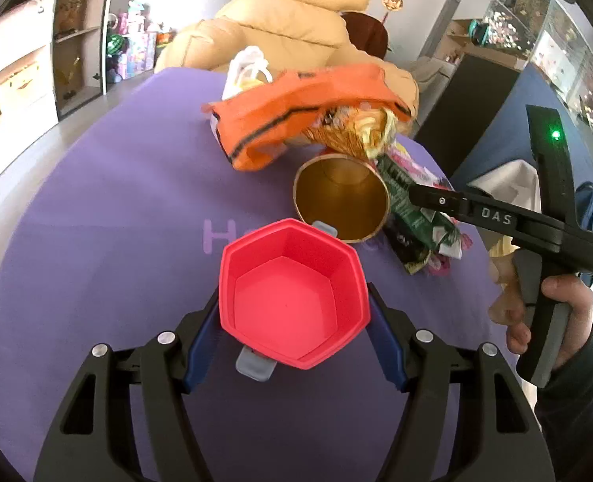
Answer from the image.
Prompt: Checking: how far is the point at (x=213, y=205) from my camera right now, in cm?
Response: I'd say 17.0 cm.

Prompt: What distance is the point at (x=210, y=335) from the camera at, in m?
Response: Its depth is about 0.085 m.

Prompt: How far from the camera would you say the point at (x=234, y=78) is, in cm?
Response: Looks like 24.1 cm.

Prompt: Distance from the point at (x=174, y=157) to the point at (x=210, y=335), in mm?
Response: It's about 163 mm.

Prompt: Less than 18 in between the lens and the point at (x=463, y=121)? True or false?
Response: false

